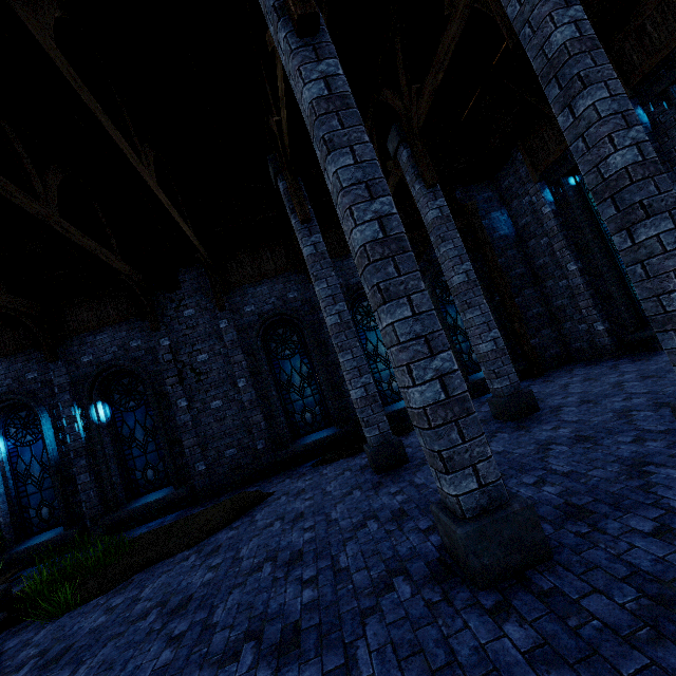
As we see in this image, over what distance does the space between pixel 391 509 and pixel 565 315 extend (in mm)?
9712

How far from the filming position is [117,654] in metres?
3.71

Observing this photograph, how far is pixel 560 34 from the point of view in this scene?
3896 millimetres

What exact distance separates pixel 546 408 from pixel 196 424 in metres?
9.23

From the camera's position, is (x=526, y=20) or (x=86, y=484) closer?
(x=526, y=20)

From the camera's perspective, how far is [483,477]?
299cm

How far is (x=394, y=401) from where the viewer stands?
1116 centimetres

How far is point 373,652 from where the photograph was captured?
256 centimetres

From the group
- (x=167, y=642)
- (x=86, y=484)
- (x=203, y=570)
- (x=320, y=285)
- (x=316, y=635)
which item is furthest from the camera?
(x=86, y=484)

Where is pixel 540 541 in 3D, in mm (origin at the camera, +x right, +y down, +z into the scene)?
(1709, 1718, 2855)

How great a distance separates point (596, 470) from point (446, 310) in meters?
8.22

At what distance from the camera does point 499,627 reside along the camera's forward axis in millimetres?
2396

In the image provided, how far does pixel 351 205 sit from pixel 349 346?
13.5 ft

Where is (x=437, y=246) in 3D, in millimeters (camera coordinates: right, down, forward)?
(2338, -2140, 7918)

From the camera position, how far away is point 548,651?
2.11m

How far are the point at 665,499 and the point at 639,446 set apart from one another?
1371 mm

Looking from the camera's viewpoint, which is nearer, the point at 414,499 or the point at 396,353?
the point at 396,353

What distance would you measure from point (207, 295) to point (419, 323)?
30.0 ft

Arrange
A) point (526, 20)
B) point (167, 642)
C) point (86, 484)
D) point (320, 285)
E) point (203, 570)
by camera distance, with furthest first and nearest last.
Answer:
1. point (86, 484)
2. point (320, 285)
3. point (203, 570)
4. point (526, 20)
5. point (167, 642)

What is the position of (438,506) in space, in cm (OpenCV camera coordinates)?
(100, 168, 337)

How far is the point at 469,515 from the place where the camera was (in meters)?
2.94

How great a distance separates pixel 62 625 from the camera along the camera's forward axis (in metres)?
4.90

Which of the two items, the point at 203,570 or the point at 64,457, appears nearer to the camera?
the point at 203,570
